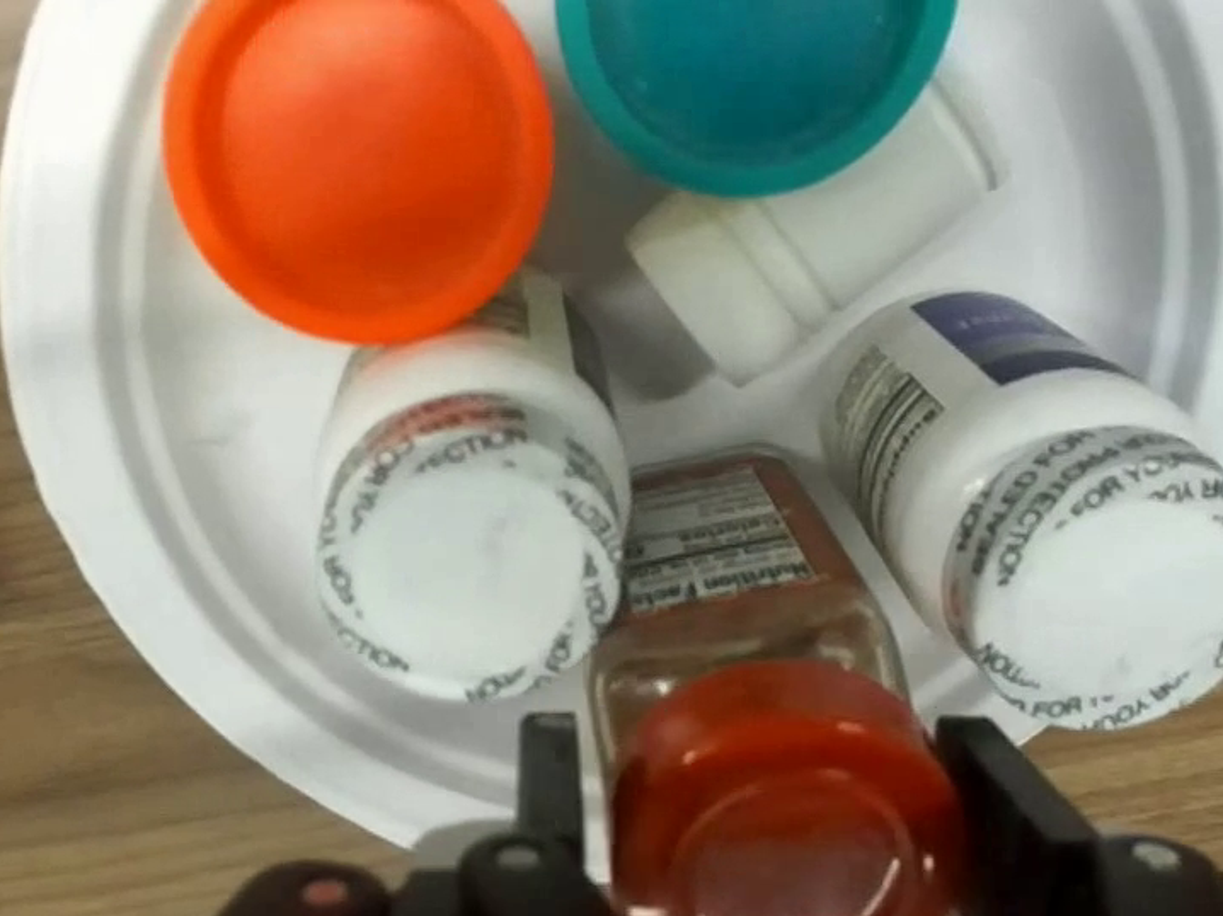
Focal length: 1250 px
If the wrist camera rolled 180 degrees about its lens axis, on which side of the bottle at <1077, 542> would the red cap at <789, 836> appear, right or left?
[A] left
[B] right
B
If objects in the photo were listed from top to bottom, which of the bottle at <1077, 542> or the red cap at <789, 836> would come earlier?
[A] the bottle
[B] the red cap
A
Starting from the middle of the photo, should the arm slide right or left to avoid the bottle at <1077, 542>?
[A] right
[B] left
B
Pushing it toward the image centre, which direction does the plate at <1136, 96> go: left or right?
[A] right
[B] left
B
If you spun the picture half a turn, which of the bottle at <1077, 542> or the red cap at <789, 836> would sit lower in the frame?
[A] the bottle
[B] the red cap
A
